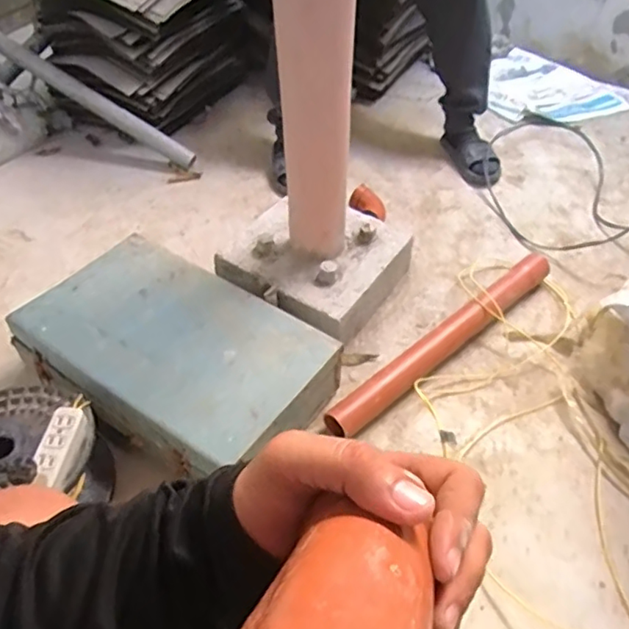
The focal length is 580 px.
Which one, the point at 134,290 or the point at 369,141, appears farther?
the point at 369,141

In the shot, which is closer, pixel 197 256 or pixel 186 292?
pixel 186 292

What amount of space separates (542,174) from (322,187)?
0.783 meters

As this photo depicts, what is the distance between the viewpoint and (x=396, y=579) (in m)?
0.186

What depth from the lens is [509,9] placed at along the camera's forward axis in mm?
2091

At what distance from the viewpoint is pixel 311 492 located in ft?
0.791

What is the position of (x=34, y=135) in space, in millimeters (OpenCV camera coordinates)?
(-766, -489, 1583)

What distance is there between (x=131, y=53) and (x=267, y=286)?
75.3cm

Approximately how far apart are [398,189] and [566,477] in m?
0.820

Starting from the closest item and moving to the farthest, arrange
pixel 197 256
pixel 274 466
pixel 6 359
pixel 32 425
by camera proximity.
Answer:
pixel 274 466
pixel 32 425
pixel 6 359
pixel 197 256

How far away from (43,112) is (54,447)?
114.5 cm

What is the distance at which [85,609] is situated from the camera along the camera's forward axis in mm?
260

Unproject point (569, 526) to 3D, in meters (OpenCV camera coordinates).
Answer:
(0.392, 0.326, 0.890)

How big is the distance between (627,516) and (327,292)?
611mm

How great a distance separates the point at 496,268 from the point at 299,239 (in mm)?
467

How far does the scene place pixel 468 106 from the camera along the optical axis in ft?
4.904

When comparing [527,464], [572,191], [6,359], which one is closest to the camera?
[527,464]

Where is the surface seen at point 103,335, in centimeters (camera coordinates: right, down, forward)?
(-35.6, 3.5, 97.6)

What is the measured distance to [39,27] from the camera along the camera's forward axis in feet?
4.823

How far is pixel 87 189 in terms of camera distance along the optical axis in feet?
4.698

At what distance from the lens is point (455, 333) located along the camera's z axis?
1.106 meters

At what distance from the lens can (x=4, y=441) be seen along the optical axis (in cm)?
79.9

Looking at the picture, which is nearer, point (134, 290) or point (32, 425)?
point (32, 425)
